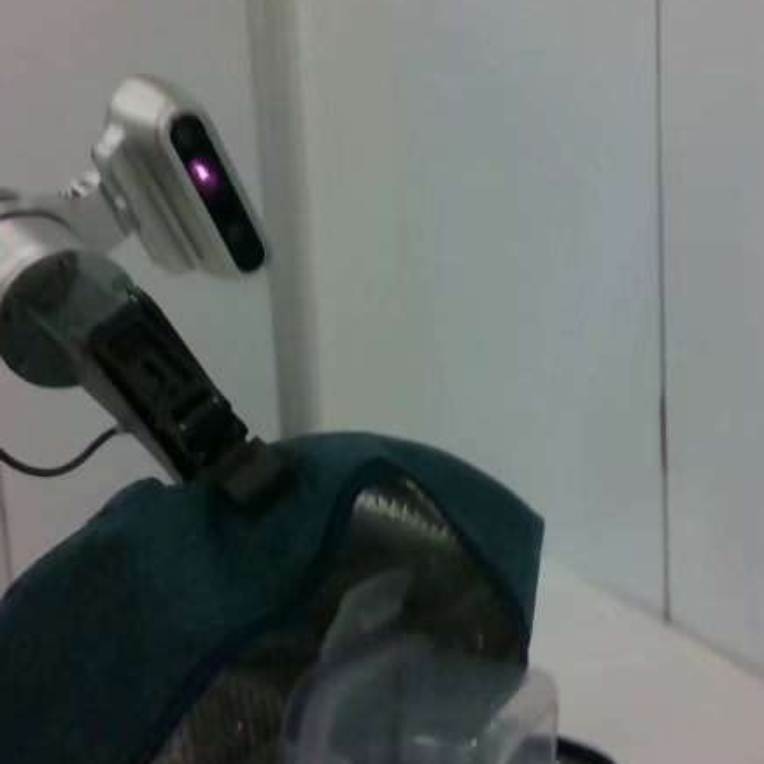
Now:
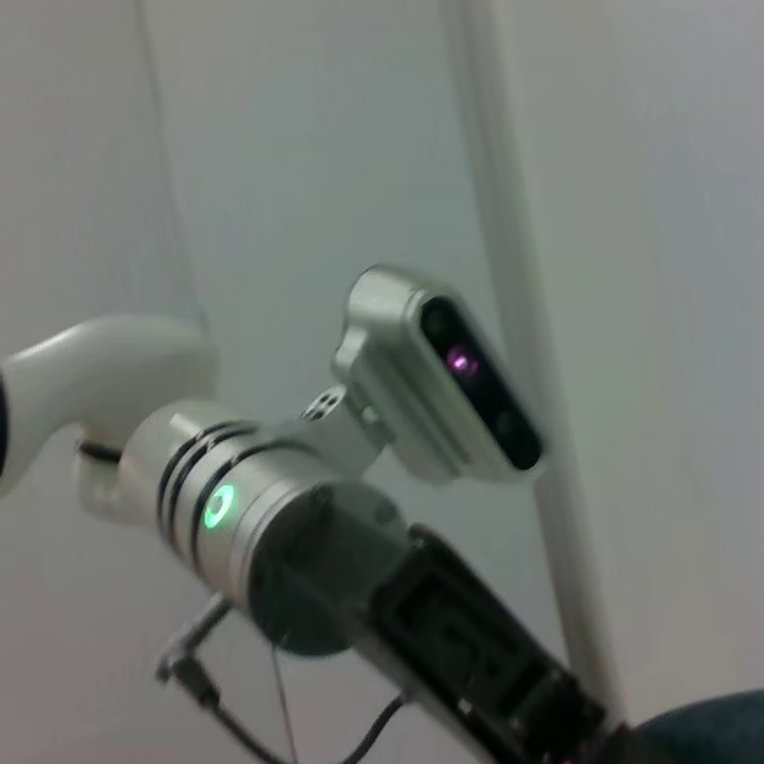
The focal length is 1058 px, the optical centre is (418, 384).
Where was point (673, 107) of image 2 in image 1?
[429, 13]
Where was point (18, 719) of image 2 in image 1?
out of view
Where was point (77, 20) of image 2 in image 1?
out of view
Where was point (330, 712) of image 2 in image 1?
[40, 526]
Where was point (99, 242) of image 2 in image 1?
out of view
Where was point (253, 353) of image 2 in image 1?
[3, 167]
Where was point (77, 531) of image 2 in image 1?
out of view
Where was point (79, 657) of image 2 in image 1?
out of view
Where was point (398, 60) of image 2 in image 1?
out of view
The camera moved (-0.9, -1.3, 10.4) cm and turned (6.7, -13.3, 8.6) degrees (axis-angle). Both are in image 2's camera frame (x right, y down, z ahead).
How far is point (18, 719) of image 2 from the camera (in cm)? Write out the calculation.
In image 1: out of view, so can't triangulate
Depth by eye ≈ 137.6 cm
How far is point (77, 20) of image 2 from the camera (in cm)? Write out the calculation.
In image 1: out of view, so can't triangulate
Depth by eye ≈ 132.2 cm
